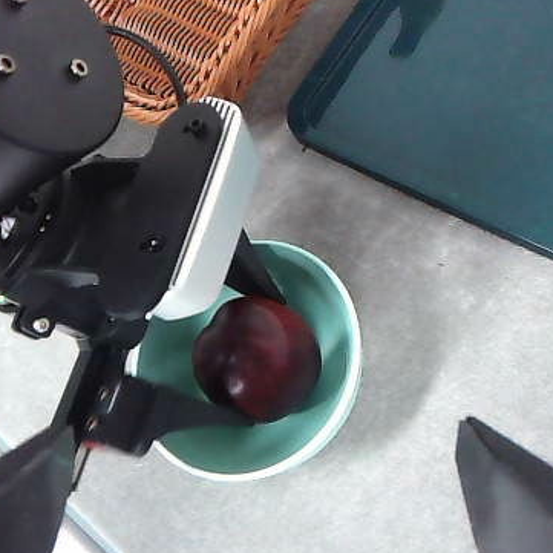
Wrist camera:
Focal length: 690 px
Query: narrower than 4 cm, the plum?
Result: nope
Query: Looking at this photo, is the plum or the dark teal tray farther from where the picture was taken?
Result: the dark teal tray
